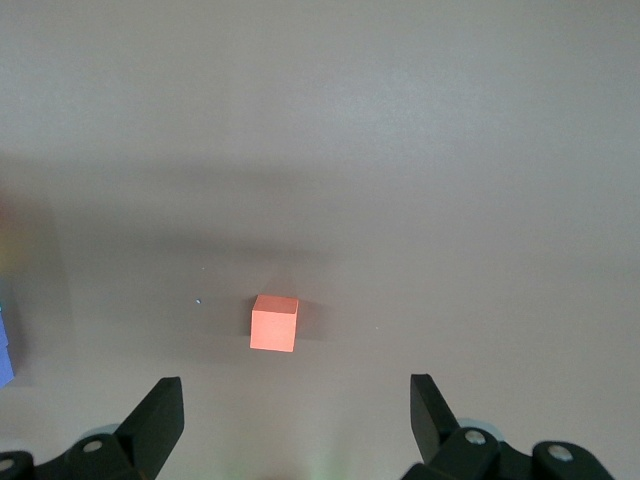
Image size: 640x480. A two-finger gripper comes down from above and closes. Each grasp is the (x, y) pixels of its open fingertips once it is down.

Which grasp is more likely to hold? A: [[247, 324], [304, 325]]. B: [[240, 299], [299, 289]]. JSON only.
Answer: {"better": "A", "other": "slips"}

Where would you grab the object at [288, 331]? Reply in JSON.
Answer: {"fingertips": [[248, 319], [303, 324]]}

